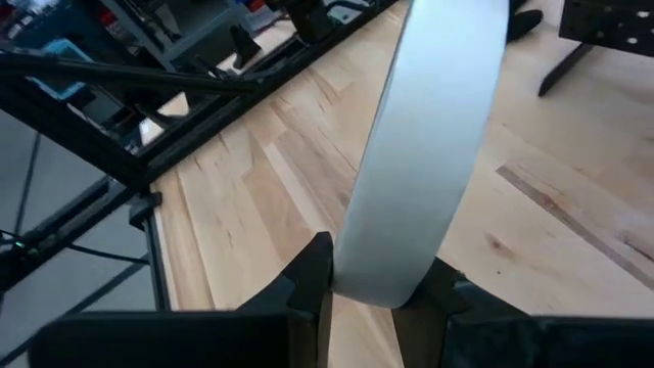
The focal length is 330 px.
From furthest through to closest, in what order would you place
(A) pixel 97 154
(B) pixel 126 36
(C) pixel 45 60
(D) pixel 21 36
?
(B) pixel 126 36
(D) pixel 21 36
(A) pixel 97 154
(C) pixel 45 60

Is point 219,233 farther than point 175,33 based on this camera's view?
No

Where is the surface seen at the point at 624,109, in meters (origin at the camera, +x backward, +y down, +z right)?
(-0.292, -0.068, 0.266)

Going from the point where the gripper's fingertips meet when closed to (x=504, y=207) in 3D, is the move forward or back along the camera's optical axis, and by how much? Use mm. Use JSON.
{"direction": "forward", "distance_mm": 181}

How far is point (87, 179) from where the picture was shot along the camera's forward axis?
2401 mm

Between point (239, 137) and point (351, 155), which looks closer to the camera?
point (351, 155)

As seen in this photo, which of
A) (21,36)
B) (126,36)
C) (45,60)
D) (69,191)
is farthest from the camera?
(69,191)

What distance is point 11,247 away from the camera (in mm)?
516

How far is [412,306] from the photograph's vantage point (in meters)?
0.077

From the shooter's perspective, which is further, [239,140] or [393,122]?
[239,140]

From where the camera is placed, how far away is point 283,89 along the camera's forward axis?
0.515m

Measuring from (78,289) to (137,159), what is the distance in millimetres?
1840

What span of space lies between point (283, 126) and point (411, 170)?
0.423m

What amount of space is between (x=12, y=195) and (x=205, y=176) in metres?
3.324

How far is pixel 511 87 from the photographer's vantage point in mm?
352

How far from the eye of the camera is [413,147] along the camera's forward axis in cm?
6.1

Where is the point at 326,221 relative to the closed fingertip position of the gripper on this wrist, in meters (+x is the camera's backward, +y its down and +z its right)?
(-0.248, 0.020, -0.011)

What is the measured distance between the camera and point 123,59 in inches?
78.64

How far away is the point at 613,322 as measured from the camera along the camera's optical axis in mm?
35

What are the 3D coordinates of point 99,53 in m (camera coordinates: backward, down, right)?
(-1.944, -0.784, -1.352)

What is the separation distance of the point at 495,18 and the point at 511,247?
0.831 feet

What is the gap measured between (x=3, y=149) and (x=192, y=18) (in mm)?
2637

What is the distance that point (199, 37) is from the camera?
2.148 meters

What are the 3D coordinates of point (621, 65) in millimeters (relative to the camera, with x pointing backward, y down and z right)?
(-315, -115, 283)

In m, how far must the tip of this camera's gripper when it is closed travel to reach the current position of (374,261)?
0.039

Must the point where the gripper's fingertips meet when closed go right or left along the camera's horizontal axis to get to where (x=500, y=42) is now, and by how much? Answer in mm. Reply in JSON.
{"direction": "right", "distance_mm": 22}
